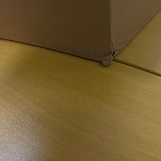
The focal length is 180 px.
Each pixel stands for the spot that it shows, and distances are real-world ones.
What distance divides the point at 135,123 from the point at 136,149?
22 mm

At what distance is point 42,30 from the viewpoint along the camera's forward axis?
0.200 meters

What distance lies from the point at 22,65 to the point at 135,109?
137 mm

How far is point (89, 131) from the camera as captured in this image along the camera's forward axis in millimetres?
131

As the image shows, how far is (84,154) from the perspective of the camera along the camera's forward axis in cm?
11.8

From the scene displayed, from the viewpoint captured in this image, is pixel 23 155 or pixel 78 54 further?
pixel 78 54

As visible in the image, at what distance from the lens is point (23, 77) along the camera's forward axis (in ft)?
0.612

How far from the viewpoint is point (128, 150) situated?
11.4 centimetres

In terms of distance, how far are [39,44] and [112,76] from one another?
0.108 m

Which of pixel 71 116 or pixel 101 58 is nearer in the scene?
pixel 71 116

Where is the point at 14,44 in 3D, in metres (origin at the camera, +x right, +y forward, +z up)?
(-0.097, 0.244, 0.055)

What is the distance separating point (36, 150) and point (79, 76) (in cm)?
8.4

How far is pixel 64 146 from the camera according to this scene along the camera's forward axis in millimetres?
125

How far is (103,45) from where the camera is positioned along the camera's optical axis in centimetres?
17.3

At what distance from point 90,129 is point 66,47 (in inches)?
4.07

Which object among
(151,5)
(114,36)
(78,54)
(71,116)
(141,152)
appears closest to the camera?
(141,152)

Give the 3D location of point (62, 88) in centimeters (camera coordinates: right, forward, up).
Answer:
(-1.7, 16.9, -0.7)

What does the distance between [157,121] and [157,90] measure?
0.034m

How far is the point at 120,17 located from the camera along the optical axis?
16.2cm

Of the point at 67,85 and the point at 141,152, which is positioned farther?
the point at 67,85

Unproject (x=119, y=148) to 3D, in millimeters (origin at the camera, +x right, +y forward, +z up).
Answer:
(27, 117, -48)

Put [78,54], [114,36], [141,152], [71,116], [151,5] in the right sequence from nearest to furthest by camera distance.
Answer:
[141,152] < [71,116] < [114,36] < [78,54] < [151,5]

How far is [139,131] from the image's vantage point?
4.89 inches
